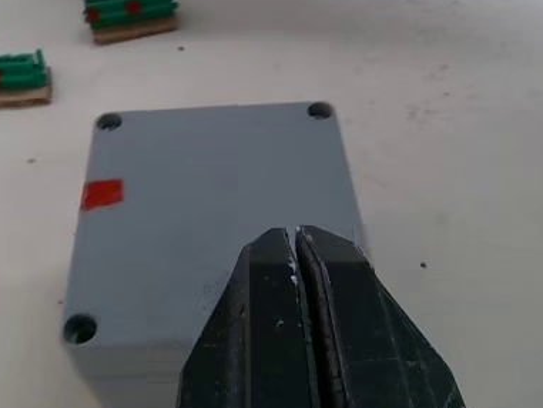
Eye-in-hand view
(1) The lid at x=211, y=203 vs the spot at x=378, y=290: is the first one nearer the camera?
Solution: No.
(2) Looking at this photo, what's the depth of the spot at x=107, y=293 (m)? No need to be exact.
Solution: About 0.12 metres.
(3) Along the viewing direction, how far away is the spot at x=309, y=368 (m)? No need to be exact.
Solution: About 0.06 metres.
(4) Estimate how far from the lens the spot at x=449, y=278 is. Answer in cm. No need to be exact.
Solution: About 20 centimetres.
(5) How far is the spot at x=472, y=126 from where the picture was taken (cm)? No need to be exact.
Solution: About 25 centimetres.
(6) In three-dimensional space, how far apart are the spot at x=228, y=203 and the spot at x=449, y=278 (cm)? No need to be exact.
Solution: About 9 centimetres.
